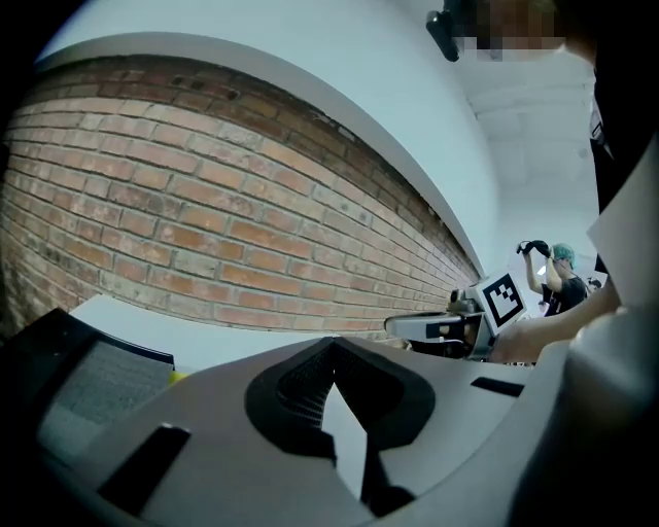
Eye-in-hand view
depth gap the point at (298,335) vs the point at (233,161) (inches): 6.7
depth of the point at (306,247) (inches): 18.0
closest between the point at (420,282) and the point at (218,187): point at (218,187)
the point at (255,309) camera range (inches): 16.3
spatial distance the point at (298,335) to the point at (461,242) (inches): 47.2
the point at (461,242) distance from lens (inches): 36.1
